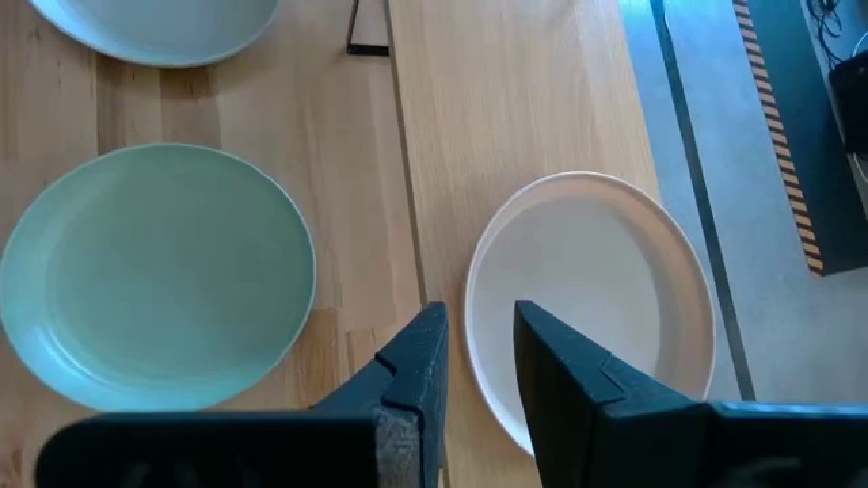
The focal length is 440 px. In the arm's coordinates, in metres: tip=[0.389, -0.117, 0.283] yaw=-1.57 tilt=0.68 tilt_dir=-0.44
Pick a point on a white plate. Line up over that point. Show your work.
White plate: at (596, 298)
Where the gripper would land: (344, 343)
Gap right in the picture ≈ 0.150 m
Gap up in the picture ≈ 0.028 m
Picture right, in the arm's axes = (cos(yaw), sin(yaw)) = (cos(-1.57), sin(-1.57)) = (0.001, -1.000)
Picture up, in the arm's axes = (-sin(yaw), cos(yaw)) = (1.000, 0.001)
Move = gap right · picture right + gap up · picture up = 0.150 · (0.001, -1.000) + 0.028 · (1.000, 0.001) = (0.028, -0.150) m
Goal = tip + move = (0.389, -0.117) + (0.028, -0.150) = (0.417, -0.267) m
Length of the move = √(0.028² + (-0.150)²) = 0.153 m
Lined up before moving (within 0.02 m)? 0.153 ≥ 0.02, so no
